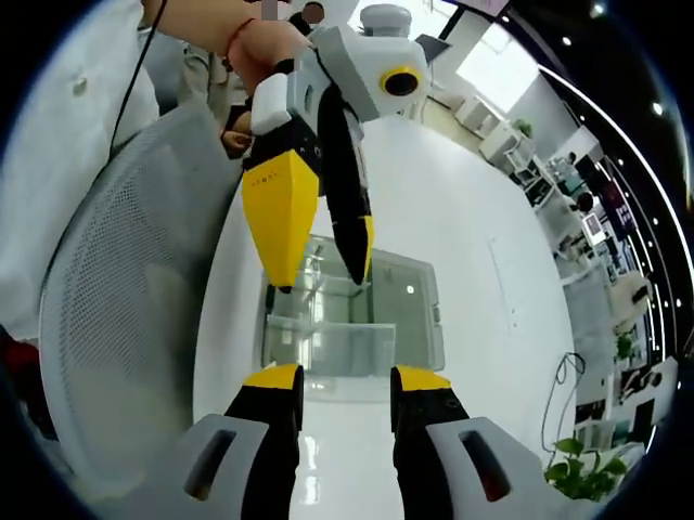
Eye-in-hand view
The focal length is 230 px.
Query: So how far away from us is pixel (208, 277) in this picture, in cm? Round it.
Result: I'd estimate 25 centimeters.
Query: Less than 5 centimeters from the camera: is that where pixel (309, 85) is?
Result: No.
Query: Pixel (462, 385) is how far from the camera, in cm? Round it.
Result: 31 centimeters from the camera.
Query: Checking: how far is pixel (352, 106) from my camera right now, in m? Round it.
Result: That's 0.14 meters.
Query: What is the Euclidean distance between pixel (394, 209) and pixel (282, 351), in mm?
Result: Roughly 314 millimeters in a straight line.
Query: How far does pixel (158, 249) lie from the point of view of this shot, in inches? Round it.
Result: It's 8 inches away.
